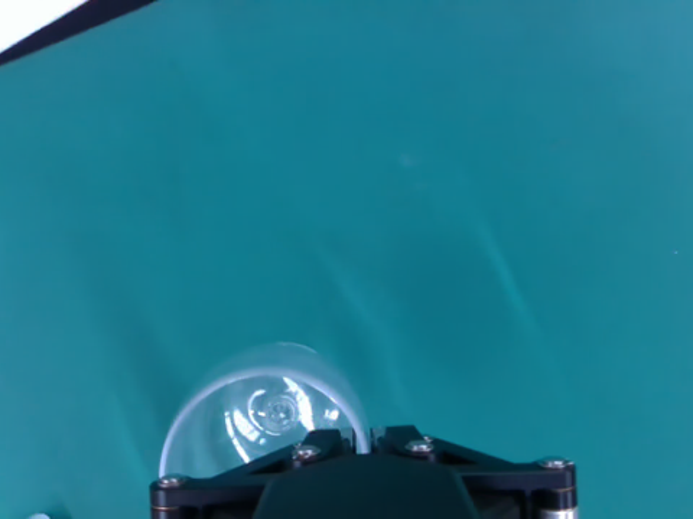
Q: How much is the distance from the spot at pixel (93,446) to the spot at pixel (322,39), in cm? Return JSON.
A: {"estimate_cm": 29.3}
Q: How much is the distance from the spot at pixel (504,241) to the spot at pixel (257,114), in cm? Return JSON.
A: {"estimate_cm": 18.1}
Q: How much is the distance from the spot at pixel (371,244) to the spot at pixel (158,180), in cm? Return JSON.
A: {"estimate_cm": 14.0}
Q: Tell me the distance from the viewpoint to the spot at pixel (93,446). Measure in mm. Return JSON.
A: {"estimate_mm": 405}
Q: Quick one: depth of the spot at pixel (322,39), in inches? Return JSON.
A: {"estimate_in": 16.7}
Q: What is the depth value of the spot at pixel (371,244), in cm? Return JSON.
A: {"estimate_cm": 42.4}
